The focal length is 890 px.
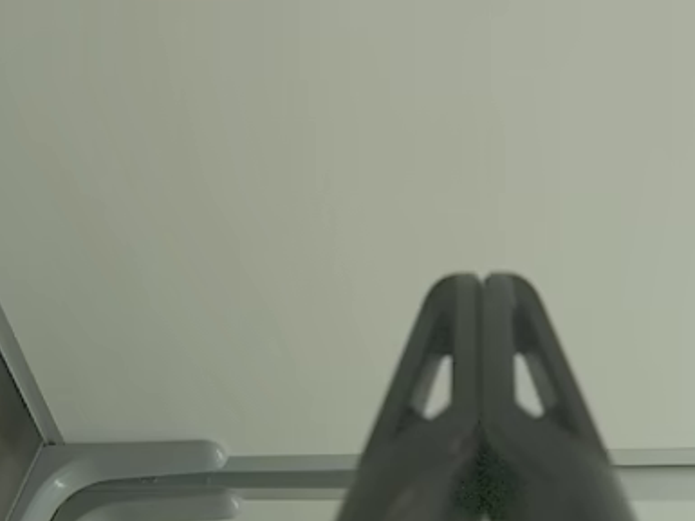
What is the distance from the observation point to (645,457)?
0.863 m

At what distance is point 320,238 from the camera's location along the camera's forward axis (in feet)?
2.506

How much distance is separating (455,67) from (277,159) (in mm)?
165

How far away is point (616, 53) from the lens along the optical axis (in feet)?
2.052

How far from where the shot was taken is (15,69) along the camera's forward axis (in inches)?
27.85

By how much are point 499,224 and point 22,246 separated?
41.0cm

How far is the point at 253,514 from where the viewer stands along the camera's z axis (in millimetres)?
1001

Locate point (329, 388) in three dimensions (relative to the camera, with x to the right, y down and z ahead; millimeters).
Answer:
(-14, 123, 869)

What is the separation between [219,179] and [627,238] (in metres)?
0.341

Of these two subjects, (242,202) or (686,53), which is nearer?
(686,53)

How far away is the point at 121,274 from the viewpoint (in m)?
0.815

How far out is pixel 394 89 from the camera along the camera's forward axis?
2.200 ft

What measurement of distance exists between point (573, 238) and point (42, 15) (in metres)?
0.442

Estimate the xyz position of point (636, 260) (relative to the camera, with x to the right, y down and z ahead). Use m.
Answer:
(0.249, 0.000, 0.732)

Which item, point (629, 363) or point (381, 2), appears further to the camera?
point (629, 363)

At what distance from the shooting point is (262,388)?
34.66 inches

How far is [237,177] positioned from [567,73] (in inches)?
10.95

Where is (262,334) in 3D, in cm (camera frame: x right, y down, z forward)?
(-7.4, 6.7, 83.7)

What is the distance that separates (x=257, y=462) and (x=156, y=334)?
18.9 centimetres

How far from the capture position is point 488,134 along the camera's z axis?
2.236 ft
